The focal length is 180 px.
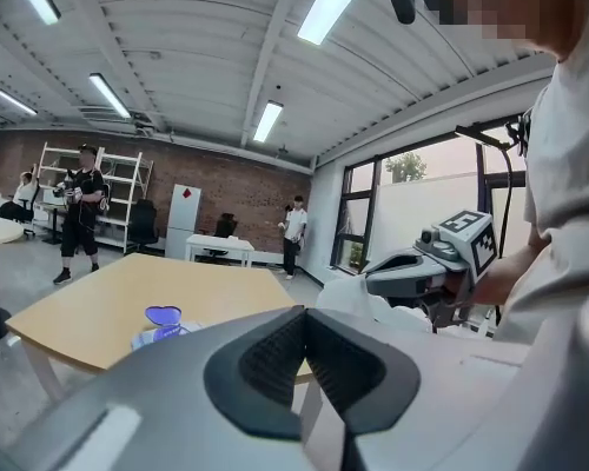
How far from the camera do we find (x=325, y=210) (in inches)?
154.66

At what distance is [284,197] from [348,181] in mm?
1698

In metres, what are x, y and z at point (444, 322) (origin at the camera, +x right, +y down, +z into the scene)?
(0.204, 0.124, 0.187)

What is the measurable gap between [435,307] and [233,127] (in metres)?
4.206

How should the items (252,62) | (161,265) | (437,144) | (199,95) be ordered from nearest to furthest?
1. (161,265)
2. (252,62)
3. (437,144)
4. (199,95)

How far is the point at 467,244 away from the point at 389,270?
0.098m

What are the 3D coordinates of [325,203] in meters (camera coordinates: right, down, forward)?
(0.710, -0.738, 3.958)

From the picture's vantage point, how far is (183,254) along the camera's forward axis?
3325 millimetres

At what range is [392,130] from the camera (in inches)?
84.88

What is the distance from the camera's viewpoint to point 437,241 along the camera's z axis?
0.659 ft

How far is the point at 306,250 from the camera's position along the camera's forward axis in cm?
455.6

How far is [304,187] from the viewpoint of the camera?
4754mm

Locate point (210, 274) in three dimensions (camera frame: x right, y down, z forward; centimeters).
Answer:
(-52.5, 25.1, 105.5)

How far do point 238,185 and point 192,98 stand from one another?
219.2 cm

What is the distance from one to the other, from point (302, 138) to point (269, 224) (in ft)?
7.328

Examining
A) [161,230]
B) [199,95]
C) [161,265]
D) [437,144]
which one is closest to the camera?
[161,265]

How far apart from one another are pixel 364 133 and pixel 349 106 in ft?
2.266

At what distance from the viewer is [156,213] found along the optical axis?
3.207 metres

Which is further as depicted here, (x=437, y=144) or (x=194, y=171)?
(x=194, y=171)

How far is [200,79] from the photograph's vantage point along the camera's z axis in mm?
1849

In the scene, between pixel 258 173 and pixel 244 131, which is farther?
pixel 258 173

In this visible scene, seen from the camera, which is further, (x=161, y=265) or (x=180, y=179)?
(x=180, y=179)

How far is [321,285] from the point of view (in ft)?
12.127
